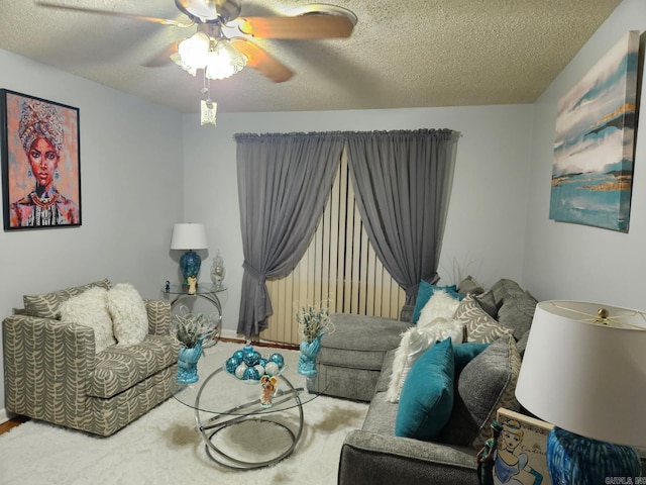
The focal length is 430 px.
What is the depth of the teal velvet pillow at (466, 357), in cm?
199.8
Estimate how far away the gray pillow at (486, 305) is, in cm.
294.5
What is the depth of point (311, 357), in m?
2.66
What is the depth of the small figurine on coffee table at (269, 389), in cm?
242.4
